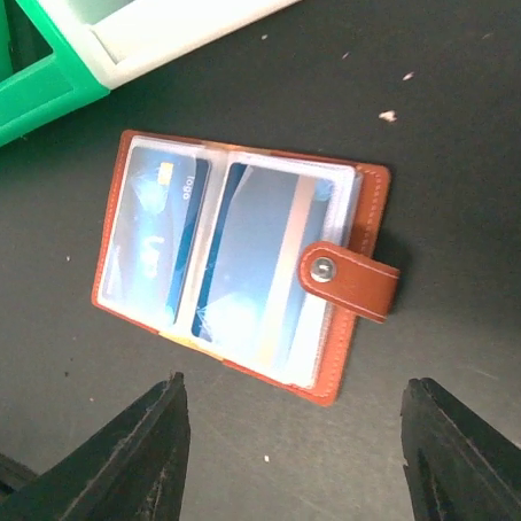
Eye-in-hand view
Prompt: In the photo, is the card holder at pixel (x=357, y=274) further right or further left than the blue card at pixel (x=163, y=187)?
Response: right

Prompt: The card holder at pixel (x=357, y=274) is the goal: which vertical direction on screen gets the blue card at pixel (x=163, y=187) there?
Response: down

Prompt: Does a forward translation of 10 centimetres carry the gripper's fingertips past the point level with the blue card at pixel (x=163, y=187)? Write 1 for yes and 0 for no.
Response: 0

